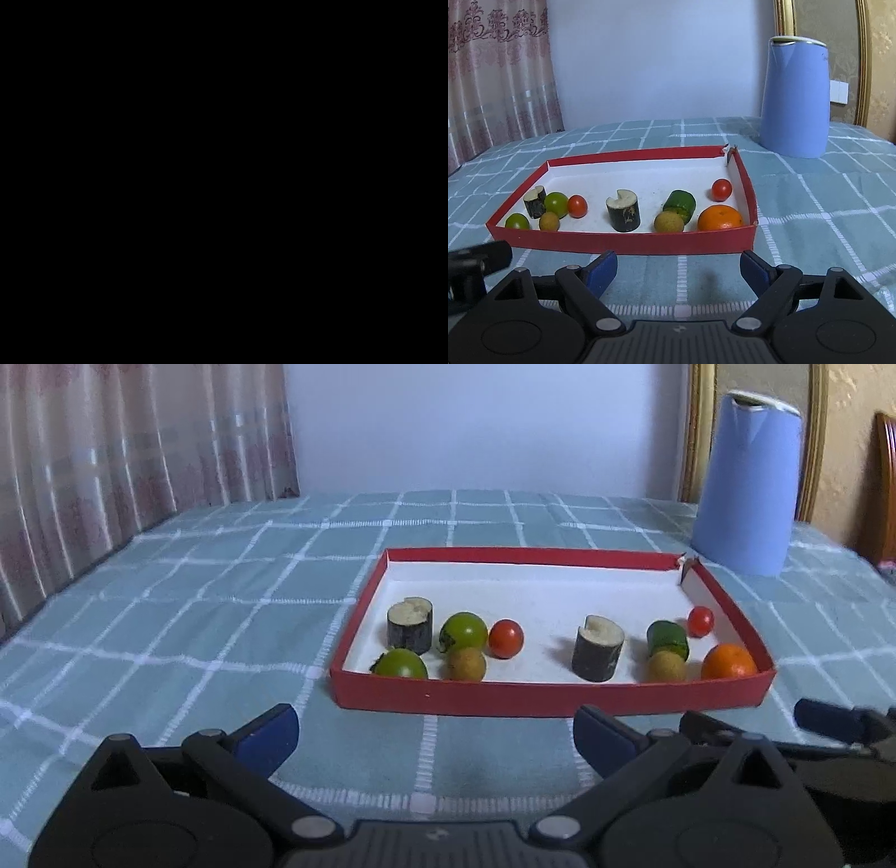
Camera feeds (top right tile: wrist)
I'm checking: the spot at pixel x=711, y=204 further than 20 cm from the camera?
Yes.
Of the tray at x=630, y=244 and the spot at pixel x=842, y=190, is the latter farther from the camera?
Yes.
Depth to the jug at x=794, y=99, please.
Approx. 37.2 cm.
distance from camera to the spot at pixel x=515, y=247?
Approx. 24.1 cm.
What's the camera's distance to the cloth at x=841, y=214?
Approx. 24.7 cm.
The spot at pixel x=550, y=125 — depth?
Approx. 134.4 cm.
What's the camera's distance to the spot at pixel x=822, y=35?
Approx. 66.4 cm.
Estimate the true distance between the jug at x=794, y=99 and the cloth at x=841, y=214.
Approx. 22.7 cm.
